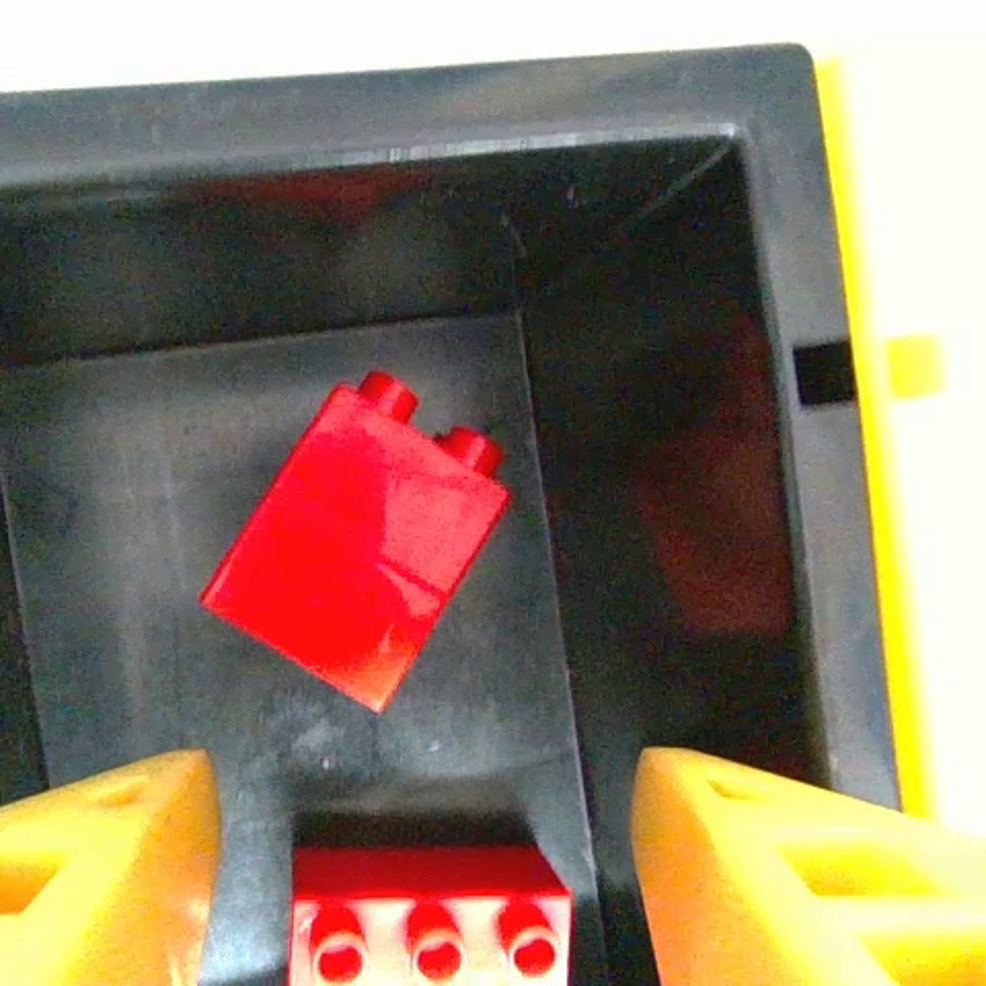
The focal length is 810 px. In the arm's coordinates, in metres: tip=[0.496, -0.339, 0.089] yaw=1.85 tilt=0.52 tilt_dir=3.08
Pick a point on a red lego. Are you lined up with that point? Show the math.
Red lego: at (344, 565)
Where the gripper would land: (367, 691)
Error right in the picture ~ -0.007 m
Error up in the picture ~ 0.025 m
Picture right, in the arm's axes = (cos(yaw), sin(yaw)) = (cos(1.85), sin(1.85)) = (-0.276, 0.961)
Picture up, in the arm's axes = (-sin(yaw), cos(yaw)) = (-0.961, -0.276)
Move = error right * picture right + error up * picture up = -0.007 * (-0.276, 0.961) + 0.025 * (-0.961, -0.276) = (-0.022, -0.014) m
Target = tip + move = (0.496, -0.339) + (-0.022, -0.014) = (0.474, -0.353) m
Length of the move = sqrt((-0.022)**2 + (-0.014)**2) = 0.026 m
Lined up (within 0.02 m)? 0.026 >= 0.02, so no
